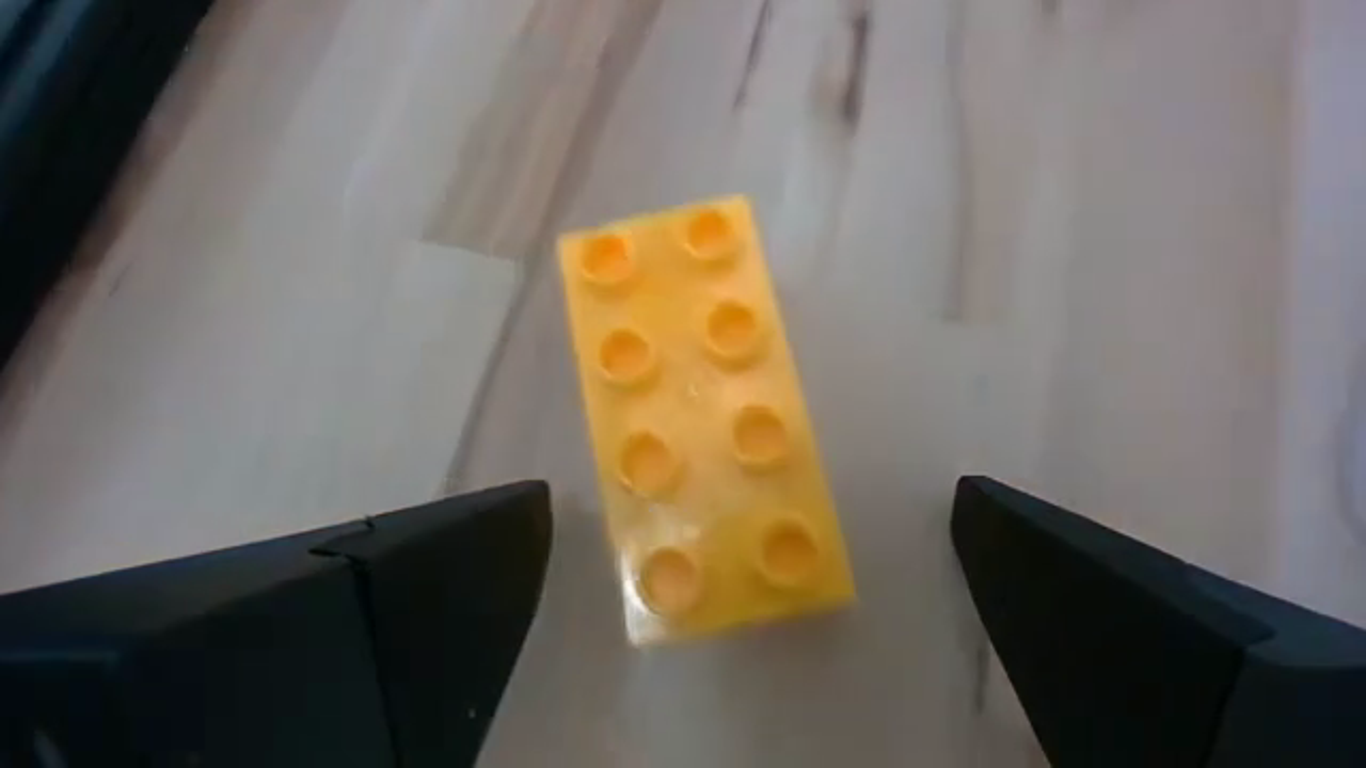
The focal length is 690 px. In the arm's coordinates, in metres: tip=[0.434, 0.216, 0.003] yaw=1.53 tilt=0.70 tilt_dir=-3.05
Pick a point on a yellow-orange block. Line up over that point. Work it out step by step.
Yellow-orange block: pixel (701, 417)
Spot straight below the gripper: (754, 511)
Gap right in the picture ≈ -0.006 m
Gap up in the picture ≈ 0.011 m
Picture right, in the arm's axes = (cos(yaw), sin(yaw)) = (cos(1.53), sin(1.53)) = (0.041, 0.999)
Picture up, in the arm's axes = (-sin(yaw), cos(yaw)) = (-0.999, 0.041)
Move = gap right × picture right + gap up × picture up = -0.006 × (0.041, 0.999) + 0.011 × (-0.999, 0.041) = (-0.011, -0.006) m
Goal = tip + move = (0.434, 0.216) + (-0.011, -0.006) = (0.423, 0.210) m
Distance to move = √((-0.011)² + (-0.006)²) = 0.013 m
Already lined up (within 0.02 m)? 0.013 < 0.02, so yes
